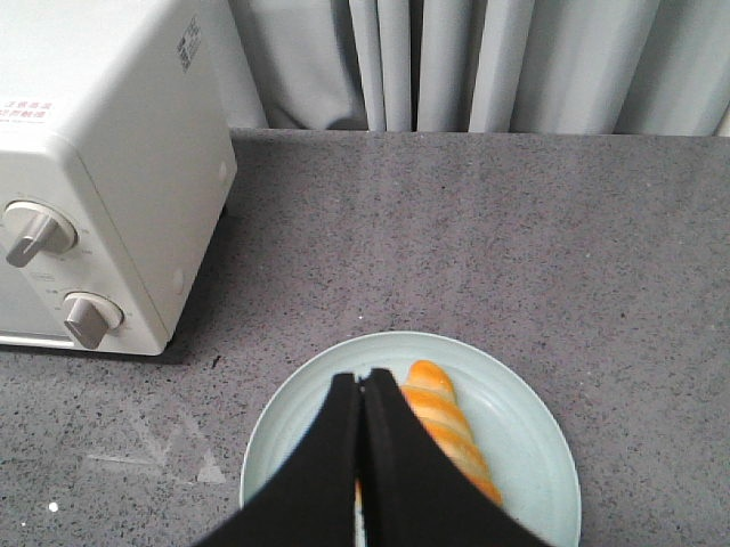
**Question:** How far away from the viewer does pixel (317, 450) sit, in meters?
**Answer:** In camera coordinates, pixel (317, 450) has a depth of 0.082 meters.

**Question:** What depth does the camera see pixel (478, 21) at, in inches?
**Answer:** Pixel (478, 21) is at a depth of 20.7 inches.

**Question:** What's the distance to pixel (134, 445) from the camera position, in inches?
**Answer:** Pixel (134, 445) is at a depth of 14.7 inches.

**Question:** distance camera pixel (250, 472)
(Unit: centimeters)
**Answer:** In camera coordinates, pixel (250, 472) has a depth of 34.3 centimeters.

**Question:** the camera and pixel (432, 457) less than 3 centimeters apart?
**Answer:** No

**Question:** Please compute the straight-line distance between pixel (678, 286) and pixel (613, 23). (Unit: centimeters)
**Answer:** The vector from pixel (678, 286) to pixel (613, 23) has a length of 24.7 centimeters.

